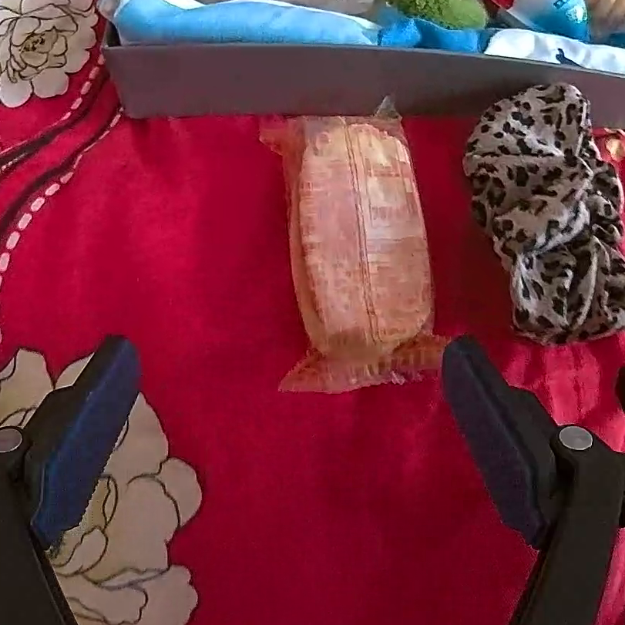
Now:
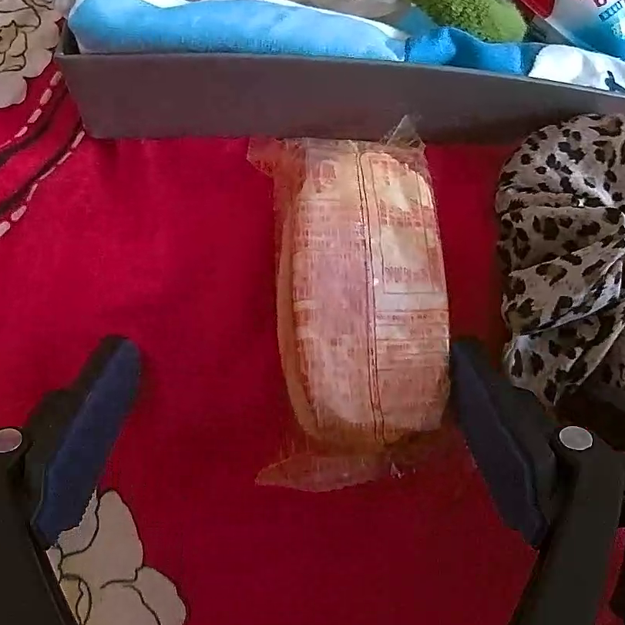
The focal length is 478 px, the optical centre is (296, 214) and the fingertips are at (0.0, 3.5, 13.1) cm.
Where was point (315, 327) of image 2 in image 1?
[319, 255]
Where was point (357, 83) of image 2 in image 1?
[340, 64]
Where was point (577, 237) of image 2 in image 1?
[543, 182]
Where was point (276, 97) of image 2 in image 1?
[277, 78]
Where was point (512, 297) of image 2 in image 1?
[502, 234]
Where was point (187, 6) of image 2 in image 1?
[206, 8]
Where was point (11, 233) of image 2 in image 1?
[61, 192]
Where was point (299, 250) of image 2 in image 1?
[303, 198]
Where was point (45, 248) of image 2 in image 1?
[89, 204]
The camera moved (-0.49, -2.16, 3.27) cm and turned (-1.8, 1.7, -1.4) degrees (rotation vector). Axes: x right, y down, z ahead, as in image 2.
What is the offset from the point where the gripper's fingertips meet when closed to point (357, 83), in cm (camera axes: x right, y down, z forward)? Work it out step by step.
In image 1: (340, 64)
Lens distortion: too large to triangulate
Depth ≈ 13.4 cm
Right of the camera ≈ 1.8 cm
Down from the camera ≈ -3.8 cm
Offset = (right, down, depth) - fingertips = (1.8, -3.8, 13.4) - (0.0, 3.5, 13.1) = (1.8, -7.3, 0.3) cm
Between the fingers? no
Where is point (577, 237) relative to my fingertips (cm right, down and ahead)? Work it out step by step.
In image 1: (543, 182)
Lens distortion: too large to triangulate
Depth ≈ 11.1 cm
Right of the camera ≈ 7.5 cm
Down from the camera ≈ 0.6 cm
Offset = (right, down, depth) - fingertips = (7.5, 0.6, 11.1) - (0.0, 3.5, 13.1) = (7.5, -2.9, -2.0) cm
Between the fingers? no
